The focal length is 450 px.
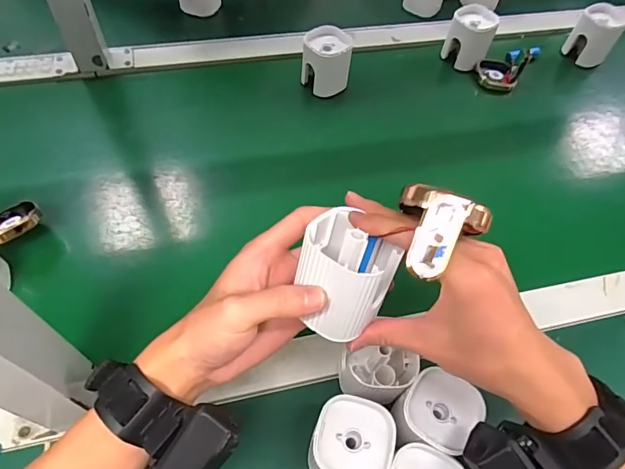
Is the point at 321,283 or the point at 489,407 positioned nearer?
the point at 321,283

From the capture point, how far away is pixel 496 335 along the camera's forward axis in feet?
0.826

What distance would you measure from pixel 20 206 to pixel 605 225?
1.000 metres

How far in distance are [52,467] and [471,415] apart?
27.5 centimetres

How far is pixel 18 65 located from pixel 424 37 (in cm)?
56.0

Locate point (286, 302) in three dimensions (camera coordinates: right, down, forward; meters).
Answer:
(-0.015, 0.039, 0.259)

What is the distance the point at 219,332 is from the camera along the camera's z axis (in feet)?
0.861

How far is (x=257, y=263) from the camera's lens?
289 mm

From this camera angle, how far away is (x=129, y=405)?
0.268 metres

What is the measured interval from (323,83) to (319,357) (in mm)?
353

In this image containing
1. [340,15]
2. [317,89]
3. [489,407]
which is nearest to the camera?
[489,407]

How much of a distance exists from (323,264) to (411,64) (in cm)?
53.4

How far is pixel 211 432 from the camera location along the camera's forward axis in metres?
0.267

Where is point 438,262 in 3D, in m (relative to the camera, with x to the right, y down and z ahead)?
(0.067, 0.015, 0.239)

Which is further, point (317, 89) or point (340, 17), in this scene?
point (340, 17)

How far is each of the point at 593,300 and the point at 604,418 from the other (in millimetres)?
222

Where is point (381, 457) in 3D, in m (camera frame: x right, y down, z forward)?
(0.047, 0.154, 0.308)

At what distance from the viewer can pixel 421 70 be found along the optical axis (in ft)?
2.290

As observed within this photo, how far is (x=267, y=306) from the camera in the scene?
25.8 cm

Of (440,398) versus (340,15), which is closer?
(440,398)

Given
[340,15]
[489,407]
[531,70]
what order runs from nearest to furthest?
[489,407] → [531,70] → [340,15]

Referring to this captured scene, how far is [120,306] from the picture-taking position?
430 mm

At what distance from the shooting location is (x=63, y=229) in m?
0.485
